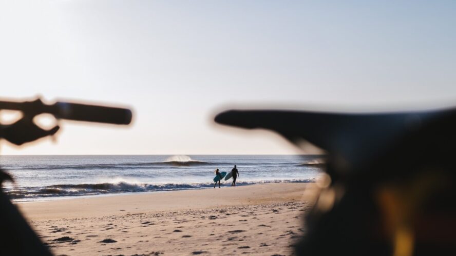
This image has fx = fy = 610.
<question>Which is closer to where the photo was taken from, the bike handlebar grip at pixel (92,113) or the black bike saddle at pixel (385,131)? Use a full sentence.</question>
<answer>Weighing the bike handlebar grip at pixel (92,113) against the black bike saddle at pixel (385,131) for camera distance, the nearer is the black bike saddle.</answer>
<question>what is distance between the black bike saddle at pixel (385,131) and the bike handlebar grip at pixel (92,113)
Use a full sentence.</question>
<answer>The real-world distance between the black bike saddle at pixel (385,131) and the bike handlebar grip at pixel (92,113) is approximately 38.6 cm.</answer>
